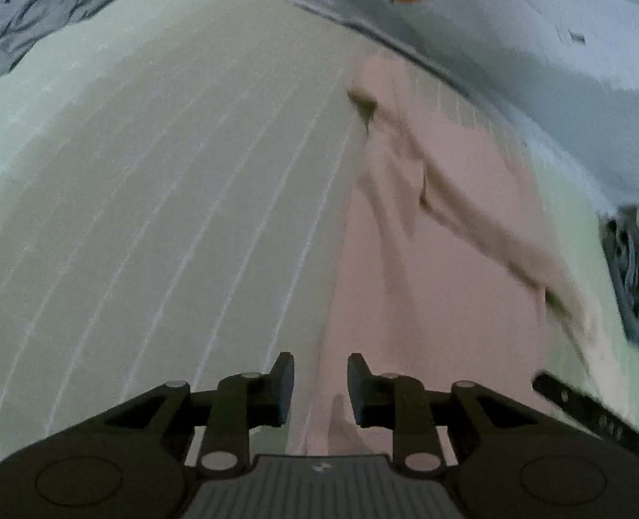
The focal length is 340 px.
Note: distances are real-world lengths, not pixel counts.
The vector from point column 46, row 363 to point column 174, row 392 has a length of 145 millimetres.
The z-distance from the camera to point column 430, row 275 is 293 millimetres.
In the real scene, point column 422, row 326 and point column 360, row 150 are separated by 187 millimetres, point to point.
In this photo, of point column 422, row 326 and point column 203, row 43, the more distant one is point column 203, row 43.
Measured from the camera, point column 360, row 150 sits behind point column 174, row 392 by 255 millimetres.
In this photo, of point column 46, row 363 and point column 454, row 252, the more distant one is point column 454, row 252.
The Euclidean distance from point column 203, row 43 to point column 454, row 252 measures 371 millimetres.
